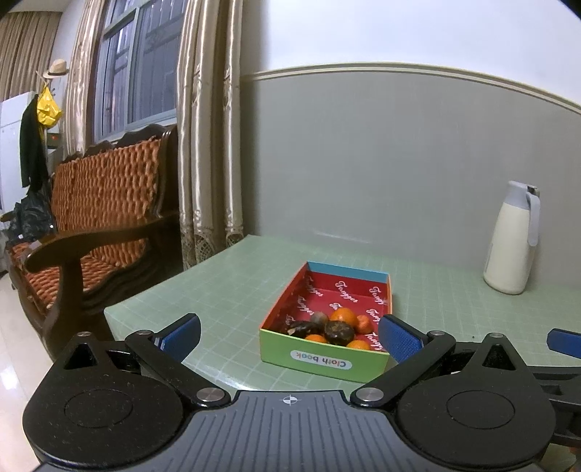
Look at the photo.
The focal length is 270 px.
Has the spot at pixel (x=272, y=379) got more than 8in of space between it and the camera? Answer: Yes
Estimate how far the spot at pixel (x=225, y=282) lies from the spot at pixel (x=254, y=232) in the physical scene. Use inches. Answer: 15.7in
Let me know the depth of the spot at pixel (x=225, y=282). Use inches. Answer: 22.1in
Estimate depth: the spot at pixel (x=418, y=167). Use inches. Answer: 25.4in
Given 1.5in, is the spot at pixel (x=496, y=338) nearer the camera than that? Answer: No
